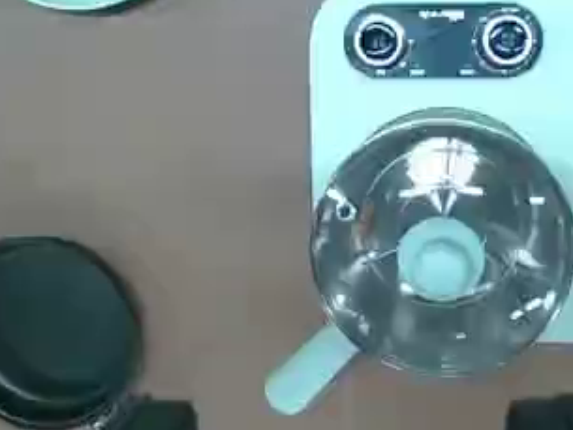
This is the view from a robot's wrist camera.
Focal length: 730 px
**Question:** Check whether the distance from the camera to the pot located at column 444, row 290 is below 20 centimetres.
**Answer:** No

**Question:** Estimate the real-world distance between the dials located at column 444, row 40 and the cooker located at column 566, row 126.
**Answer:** That's roughly 10.3 centimetres.

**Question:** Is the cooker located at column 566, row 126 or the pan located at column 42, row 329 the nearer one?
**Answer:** It's the cooker.

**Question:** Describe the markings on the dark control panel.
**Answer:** Small white markings around the knobs

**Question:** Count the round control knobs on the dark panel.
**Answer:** Two

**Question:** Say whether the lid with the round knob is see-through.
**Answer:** Yes, it is

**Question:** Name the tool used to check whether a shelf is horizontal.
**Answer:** A spirit level

